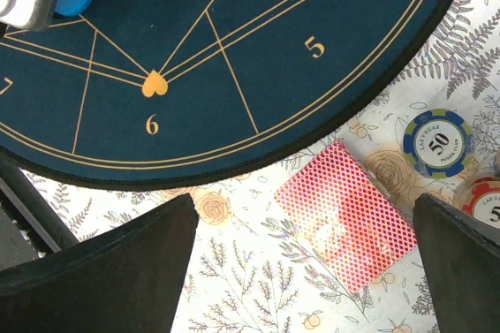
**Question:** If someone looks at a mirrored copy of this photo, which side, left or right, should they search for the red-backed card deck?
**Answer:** left

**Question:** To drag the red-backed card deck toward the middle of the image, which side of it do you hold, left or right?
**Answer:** left

